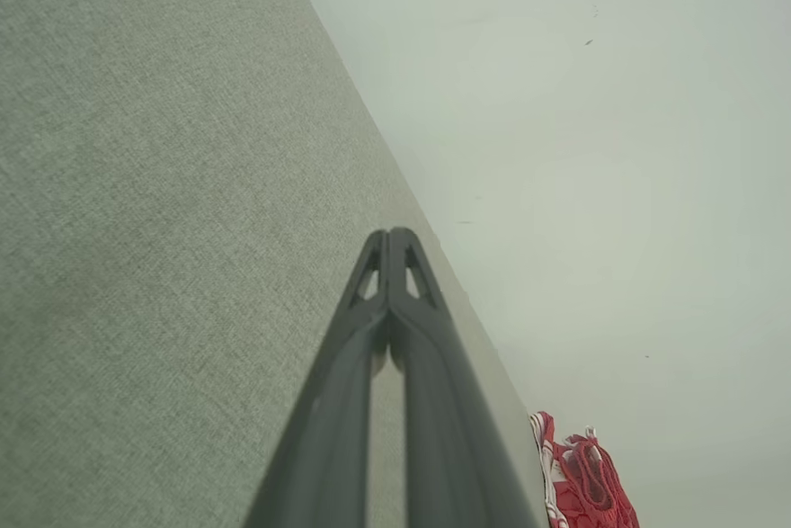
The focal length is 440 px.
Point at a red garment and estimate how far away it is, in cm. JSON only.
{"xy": [596, 512], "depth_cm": 53.5}
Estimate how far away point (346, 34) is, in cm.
55.7
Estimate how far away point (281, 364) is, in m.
0.217
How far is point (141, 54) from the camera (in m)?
0.208
